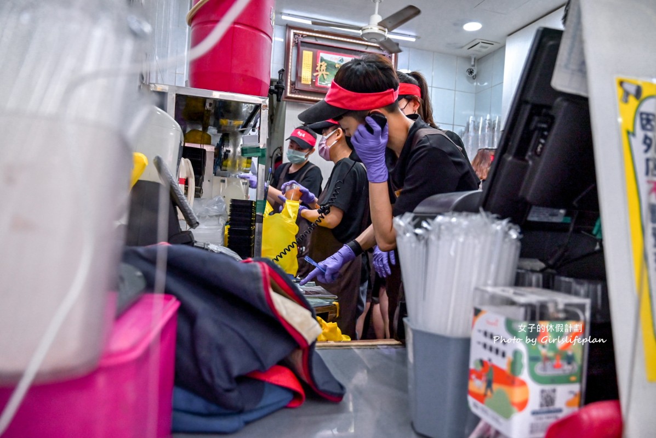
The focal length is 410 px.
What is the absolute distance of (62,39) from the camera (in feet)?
1.11

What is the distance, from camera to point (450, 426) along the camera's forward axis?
0.48 metres

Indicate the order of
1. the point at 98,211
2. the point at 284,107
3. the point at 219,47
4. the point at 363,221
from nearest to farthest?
1. the point at 98,211
2. the point at 219,47
3. the point at 363,221
4. the point at 284,107

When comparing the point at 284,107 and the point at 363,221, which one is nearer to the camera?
the point at 363,221

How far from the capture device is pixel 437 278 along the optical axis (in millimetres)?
490

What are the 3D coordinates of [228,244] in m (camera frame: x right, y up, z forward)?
(-0.47, -0.12, 1.94)

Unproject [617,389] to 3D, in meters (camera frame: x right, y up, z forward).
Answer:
(0.32, -0.19, 0.46)

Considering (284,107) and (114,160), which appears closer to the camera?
(114,160)

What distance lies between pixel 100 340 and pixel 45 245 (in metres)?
0.09

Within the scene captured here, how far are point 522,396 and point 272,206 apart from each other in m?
2.66

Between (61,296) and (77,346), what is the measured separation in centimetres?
4

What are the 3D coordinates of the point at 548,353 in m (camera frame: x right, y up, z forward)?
(0.21, -0.13, 0.40)

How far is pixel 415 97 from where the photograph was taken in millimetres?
2102

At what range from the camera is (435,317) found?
49 centimetres

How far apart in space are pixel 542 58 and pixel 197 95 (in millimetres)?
1440

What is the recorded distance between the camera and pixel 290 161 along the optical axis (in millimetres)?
3568

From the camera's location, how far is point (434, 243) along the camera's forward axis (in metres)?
0.49

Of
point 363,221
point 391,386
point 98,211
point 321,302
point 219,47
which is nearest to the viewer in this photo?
point 98,211

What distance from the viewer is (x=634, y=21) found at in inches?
19.8

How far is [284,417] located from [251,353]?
0.33 ft

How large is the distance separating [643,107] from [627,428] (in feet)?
1.11

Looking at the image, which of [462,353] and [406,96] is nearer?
[462,353]

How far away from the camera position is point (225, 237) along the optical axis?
1.97 m
